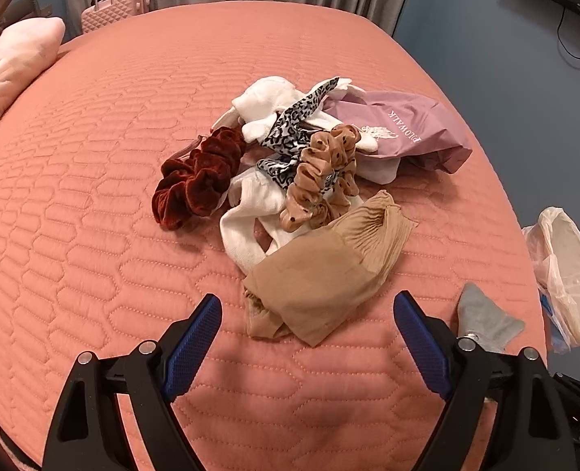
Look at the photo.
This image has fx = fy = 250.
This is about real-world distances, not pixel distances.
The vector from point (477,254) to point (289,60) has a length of 37.9 centimeters.
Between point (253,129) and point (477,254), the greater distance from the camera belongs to point (477,254).
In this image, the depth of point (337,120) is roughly 17.7 centimeters.
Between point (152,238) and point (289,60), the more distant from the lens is point (289,60).
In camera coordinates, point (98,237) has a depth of 16.2 centimeters.
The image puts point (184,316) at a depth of 14.3 centimeters.
